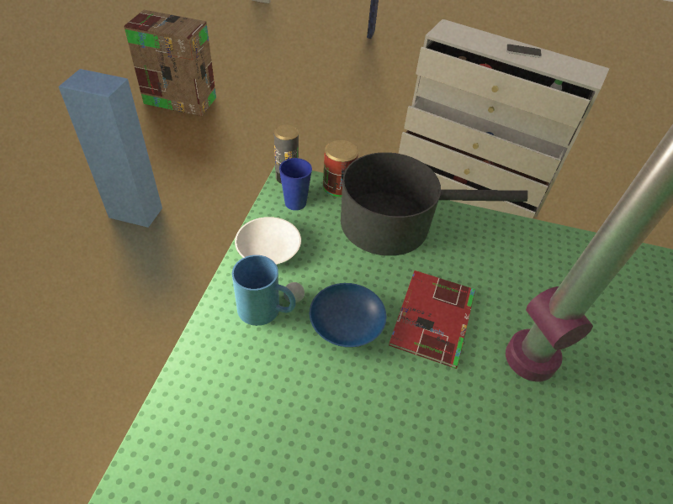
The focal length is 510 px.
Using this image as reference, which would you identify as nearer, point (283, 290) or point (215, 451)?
point (215, 451)

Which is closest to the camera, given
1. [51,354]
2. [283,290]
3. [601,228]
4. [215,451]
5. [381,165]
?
[601,228]

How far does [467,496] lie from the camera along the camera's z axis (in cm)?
75.4

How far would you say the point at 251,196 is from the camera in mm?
2511

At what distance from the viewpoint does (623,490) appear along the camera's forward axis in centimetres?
77.3

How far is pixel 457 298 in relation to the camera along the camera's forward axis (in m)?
0.983

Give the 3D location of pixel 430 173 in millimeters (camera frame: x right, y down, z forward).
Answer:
(197, -165, 1076)

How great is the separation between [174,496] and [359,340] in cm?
37.7

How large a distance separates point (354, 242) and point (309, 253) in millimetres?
98

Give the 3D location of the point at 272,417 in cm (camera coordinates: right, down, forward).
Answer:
(-10.1, 26.5, 81.5)

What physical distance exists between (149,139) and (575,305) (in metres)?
2.517

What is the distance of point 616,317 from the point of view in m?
0.989

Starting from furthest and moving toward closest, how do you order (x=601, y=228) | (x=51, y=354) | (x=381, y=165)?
1. (x=51, y=354)
2. (x=381, y=165)
3. (x=601, y=228)

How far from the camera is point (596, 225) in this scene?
2.521 metres

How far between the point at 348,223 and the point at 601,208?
2052mm

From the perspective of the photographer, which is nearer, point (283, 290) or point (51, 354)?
point (283, 290)

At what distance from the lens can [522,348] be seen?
2.902ft

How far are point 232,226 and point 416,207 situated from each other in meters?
1.382

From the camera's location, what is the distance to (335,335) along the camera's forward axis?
3.013 feet

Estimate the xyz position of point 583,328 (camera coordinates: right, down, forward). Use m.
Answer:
(0.376, 0.116, 0.779)

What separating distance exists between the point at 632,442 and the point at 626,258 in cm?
34.8

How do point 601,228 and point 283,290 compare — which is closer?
point 601,228

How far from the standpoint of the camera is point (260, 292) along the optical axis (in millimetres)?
855
